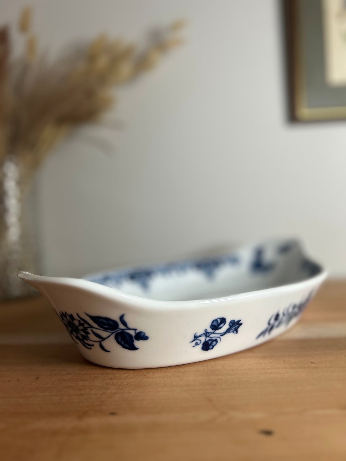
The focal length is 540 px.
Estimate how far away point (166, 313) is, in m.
0.37
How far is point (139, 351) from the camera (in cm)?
38.4
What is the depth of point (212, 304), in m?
0.38
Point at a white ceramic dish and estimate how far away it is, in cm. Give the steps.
Position in the image: (185, 304)
Endpoints: (65, 323), (323, 279)
Apparent span = sqrt((323 - 65)**2 + (323 - 279)**2) = 262 px
Physical span ~ 19.0 cm
Depth = focal length * physical span / apparent span = 540 * 19.0 / 262 = 39.2 cm
